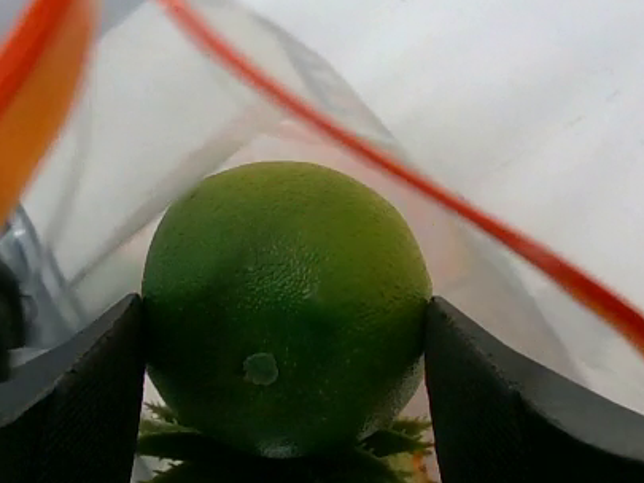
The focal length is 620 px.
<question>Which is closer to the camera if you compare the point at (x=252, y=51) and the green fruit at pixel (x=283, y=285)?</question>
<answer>green fruit at pixel (x=283, y=285)</answer>
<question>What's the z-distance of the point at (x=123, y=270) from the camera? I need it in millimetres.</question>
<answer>415</answer>
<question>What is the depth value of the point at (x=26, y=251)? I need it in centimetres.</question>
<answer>44.5</answer>
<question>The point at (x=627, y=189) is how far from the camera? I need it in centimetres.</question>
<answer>35.9</answer>
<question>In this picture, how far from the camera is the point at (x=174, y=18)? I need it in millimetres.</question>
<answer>520</answer>
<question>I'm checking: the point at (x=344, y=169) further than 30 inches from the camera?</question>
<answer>no</answer>
